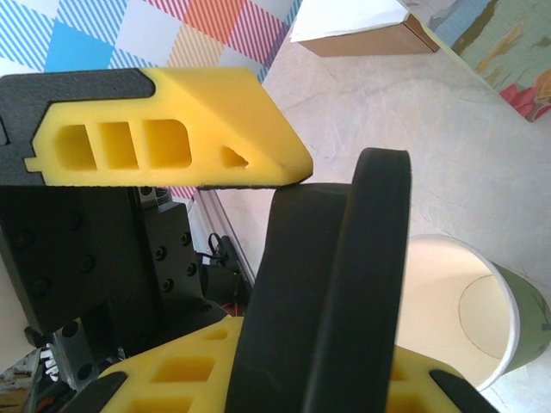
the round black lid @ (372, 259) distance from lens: 5 cm
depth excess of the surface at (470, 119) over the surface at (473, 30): 11 cm
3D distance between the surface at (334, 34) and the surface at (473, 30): 23 cm
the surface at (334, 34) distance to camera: 40 cm
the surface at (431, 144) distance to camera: 33 cm
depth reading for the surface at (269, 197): 54 cm
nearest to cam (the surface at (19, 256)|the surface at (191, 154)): the surface at (191, 154)
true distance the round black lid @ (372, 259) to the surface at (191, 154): 4 cm
